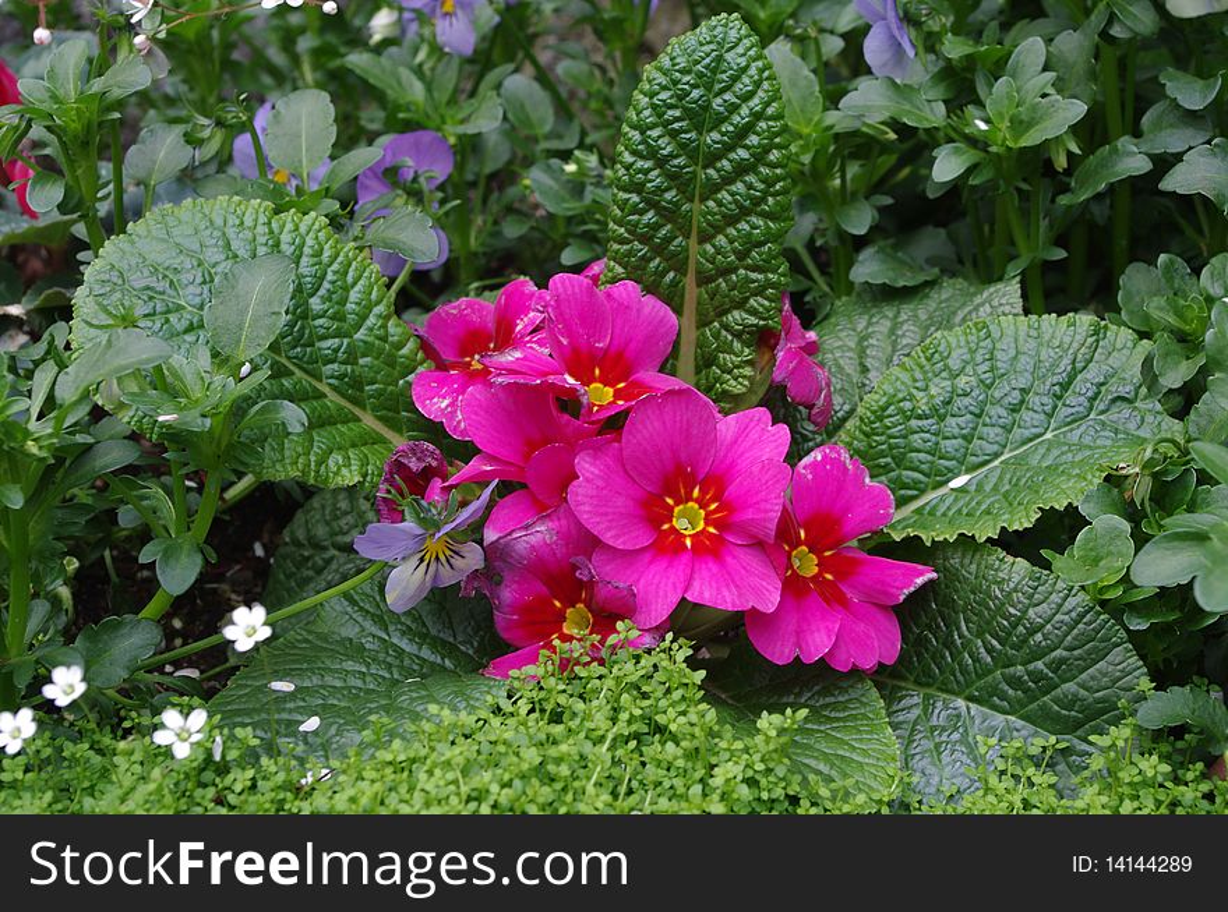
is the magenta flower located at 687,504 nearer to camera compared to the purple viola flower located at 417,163 Yes.
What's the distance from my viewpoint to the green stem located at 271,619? 346 millimeters.
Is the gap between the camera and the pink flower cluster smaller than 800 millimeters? Yes.
